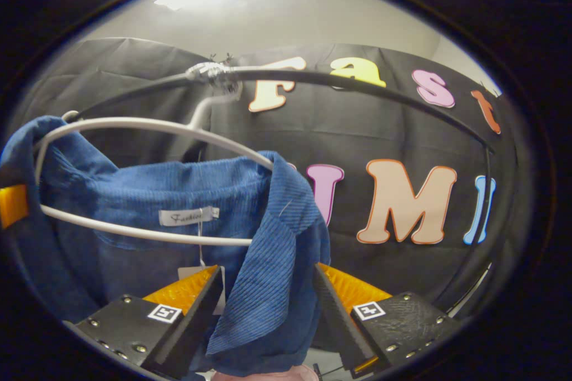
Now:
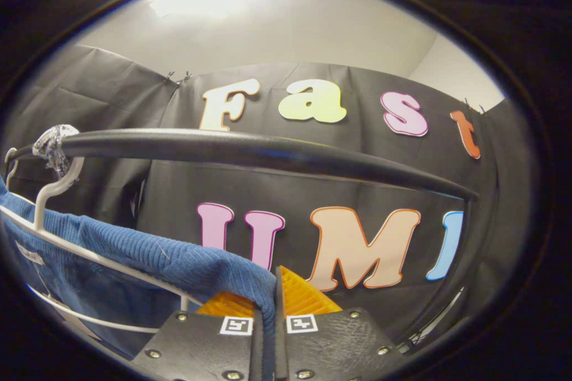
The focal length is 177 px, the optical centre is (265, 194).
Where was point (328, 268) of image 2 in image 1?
[382, 218]
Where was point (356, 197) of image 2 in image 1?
[402, 153]
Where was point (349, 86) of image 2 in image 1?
[383, 64]
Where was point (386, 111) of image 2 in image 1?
[418, 85]
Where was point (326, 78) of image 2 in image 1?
[362, 57]
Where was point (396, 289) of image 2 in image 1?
[439, 249]
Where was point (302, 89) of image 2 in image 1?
[344, 65]
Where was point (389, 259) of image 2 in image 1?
[433, 213]
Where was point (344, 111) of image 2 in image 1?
[383, 83]
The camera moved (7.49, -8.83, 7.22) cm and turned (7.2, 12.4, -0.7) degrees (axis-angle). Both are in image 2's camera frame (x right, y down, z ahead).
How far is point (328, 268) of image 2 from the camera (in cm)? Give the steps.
Match in image 1: (382, 218)
Lens distortion: too large to triangulate
Depth ~ 43.9 cm
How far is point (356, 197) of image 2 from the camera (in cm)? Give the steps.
Match in image 1: (402, 153)
Lens distortion: too large to triangulate
Depth ~ 44.8 cm
